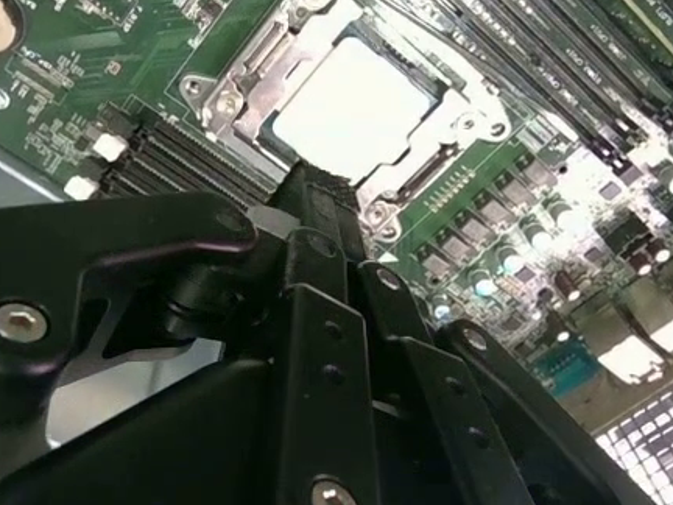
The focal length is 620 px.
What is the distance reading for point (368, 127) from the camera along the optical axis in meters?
0.215

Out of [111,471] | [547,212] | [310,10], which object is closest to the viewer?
[111,471]

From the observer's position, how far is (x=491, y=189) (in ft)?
0.794

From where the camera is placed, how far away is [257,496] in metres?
0.068

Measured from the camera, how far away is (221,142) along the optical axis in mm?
220

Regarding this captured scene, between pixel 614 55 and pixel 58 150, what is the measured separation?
0.652 feet

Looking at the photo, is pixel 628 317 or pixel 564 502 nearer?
pixel 564 502

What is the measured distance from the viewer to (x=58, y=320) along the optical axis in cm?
7.2

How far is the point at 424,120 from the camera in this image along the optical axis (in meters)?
0.217

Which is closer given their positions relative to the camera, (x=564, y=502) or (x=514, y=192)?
(x=564, y=502)

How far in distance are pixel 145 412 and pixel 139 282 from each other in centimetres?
2.9

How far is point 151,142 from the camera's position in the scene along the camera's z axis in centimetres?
21.7

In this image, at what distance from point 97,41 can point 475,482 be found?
0.603 feet

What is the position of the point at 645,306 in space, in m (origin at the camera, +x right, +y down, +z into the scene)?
(0.124, 0.021, 0.261)

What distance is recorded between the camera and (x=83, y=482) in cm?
6.0

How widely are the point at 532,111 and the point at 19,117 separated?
0.184 m

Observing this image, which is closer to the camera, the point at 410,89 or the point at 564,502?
the point at 564,502

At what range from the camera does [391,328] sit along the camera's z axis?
0.377ft

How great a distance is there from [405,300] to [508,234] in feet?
0.455

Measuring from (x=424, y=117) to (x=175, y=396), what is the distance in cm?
16.2

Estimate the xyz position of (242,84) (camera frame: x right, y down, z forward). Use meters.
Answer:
(-0.032, -0.057, 0.207)

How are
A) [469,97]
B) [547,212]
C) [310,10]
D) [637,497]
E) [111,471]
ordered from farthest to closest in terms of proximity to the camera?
[547,212] > [469,97] > [310,10] > [637,497] > [111,471]

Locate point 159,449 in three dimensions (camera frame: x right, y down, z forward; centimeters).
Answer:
(-2.0, 2.2, 6.9)
